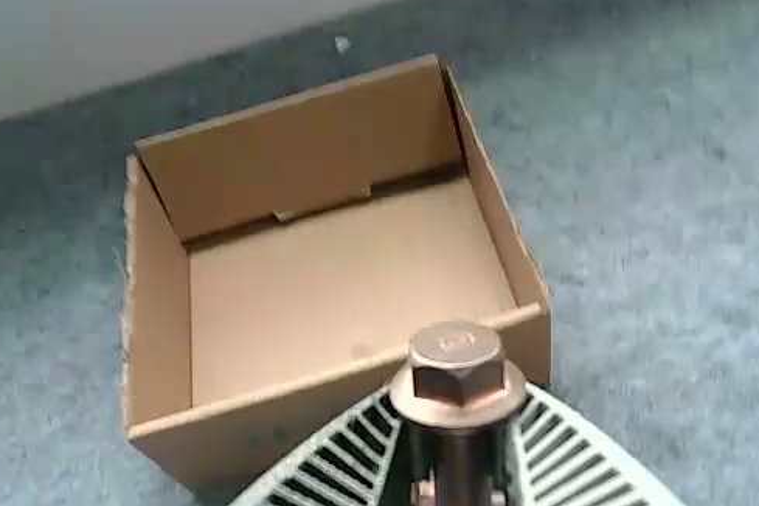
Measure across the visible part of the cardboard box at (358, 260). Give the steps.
Physical size ≈ 15.6 cm
Endpoints: (123, 331), (511, 215)
Size in pixels = √((511 − 123)² + (331 − 215)²) = 405 px
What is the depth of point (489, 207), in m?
0.316
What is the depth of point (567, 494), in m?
0.095
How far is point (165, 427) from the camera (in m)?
0.237
